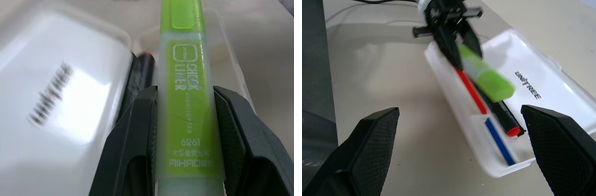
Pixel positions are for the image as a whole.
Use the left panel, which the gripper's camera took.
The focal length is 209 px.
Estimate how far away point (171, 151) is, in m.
0.075
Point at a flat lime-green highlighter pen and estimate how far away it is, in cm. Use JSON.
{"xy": [188, 89], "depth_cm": 8.7}
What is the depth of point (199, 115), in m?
0.080
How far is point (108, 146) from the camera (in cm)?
6.1
